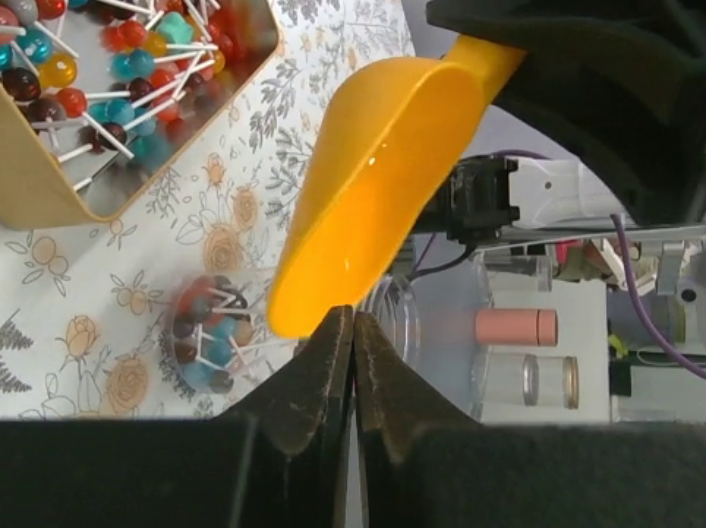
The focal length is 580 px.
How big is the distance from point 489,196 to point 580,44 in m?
0.36

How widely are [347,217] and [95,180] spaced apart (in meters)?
0.14

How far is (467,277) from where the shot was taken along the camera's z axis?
3.141 ft

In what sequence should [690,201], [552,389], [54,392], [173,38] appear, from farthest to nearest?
[552,389], [173,38], [54,392], [690,201]

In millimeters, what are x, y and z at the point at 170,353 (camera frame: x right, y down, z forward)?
(-103, 50, 327)

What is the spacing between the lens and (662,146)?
0.21 m

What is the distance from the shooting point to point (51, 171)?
8.22 inches

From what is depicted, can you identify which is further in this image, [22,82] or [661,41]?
[22,82]

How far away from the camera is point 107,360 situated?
286mm

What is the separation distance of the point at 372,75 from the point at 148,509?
19.2cm

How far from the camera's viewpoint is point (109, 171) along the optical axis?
285mm

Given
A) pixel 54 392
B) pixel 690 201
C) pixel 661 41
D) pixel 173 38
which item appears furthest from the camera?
pixel 173 38

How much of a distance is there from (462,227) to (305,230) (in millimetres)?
417

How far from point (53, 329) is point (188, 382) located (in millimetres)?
96

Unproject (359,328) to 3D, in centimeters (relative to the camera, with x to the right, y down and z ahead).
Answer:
(0.1, 1.4, 12.5)

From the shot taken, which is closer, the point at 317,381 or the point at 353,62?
the point at 317,381

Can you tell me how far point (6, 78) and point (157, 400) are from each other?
0.18 meters

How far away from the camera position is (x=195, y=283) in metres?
0.34

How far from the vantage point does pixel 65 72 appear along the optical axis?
9.80 inches

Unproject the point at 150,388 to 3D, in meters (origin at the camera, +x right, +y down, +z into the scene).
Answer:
(-0.109, 0.067, 0.312)

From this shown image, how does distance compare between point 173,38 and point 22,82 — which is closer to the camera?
point 22,82

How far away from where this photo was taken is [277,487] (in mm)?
43

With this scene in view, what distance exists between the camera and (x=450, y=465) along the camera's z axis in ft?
0.10
